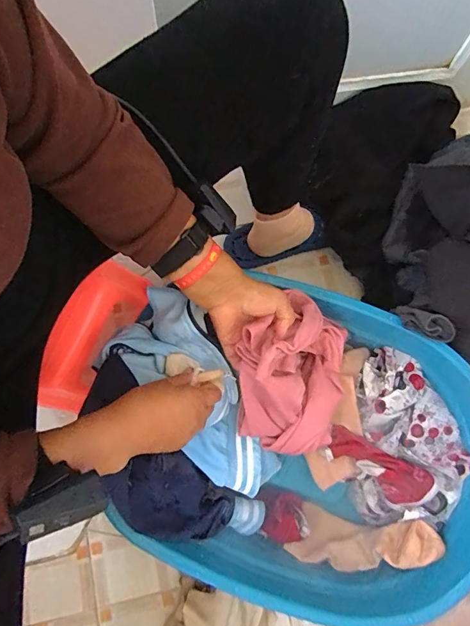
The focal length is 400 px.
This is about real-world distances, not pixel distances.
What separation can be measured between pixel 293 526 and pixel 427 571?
18.3 cm

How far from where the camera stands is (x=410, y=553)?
0.552m

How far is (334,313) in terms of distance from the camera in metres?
0.617

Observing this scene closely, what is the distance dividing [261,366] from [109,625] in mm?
513

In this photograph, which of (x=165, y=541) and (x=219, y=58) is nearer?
(x=219, y=58)

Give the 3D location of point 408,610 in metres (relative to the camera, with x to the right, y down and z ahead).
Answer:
(0.219, 0.376, 0.512)

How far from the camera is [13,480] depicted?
0.329m

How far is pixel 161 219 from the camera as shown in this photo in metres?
0.378

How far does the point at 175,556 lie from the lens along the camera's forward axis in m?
0.518

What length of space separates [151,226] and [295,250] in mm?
423

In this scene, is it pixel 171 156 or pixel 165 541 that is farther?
pixel 165 541

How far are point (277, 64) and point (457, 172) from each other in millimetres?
376

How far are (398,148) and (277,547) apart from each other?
2.163ft

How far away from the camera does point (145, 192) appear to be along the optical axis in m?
0.368

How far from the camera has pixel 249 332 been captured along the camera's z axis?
0.475 meters

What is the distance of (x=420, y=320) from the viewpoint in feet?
1.882

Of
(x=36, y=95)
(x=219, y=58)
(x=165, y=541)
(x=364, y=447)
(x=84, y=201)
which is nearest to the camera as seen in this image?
(x=36, y=95)

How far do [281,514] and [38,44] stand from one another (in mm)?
608

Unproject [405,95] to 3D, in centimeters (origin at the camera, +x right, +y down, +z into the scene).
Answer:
(28.7, -36.7, 67.9)

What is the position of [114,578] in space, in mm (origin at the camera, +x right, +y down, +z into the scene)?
(-192, 423, 636)

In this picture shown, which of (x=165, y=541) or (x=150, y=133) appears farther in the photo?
(x=165, y=541)

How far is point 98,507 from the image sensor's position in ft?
1.107

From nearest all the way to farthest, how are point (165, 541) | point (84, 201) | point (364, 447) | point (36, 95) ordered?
point (36, 95), point (84, 201), point (165, 541), point (364, 447)
